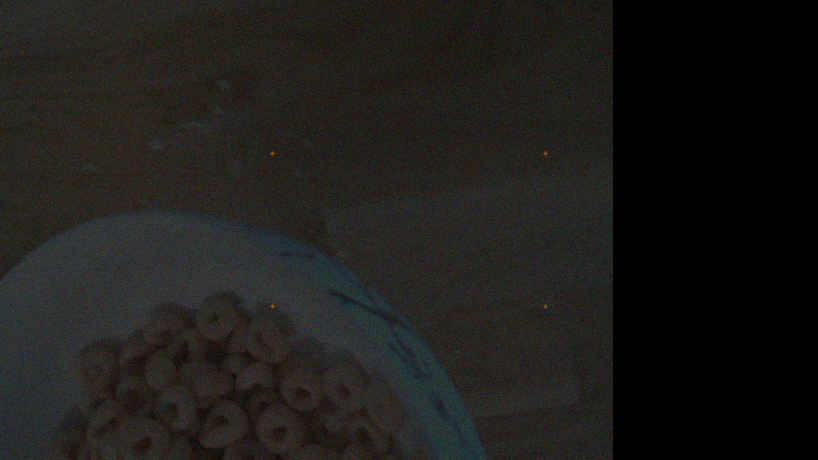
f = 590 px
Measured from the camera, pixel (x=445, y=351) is twenty-seven centimetres away.
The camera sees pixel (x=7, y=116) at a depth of twenty-eight centimetres.
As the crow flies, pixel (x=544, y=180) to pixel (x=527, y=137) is two centimetres.
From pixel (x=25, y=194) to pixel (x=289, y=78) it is thirteen centimetres.
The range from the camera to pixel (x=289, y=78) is twenty-seven centimetres.
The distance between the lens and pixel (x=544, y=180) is twenty-seven centimetres.
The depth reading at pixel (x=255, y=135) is twenty-seven centimetres.
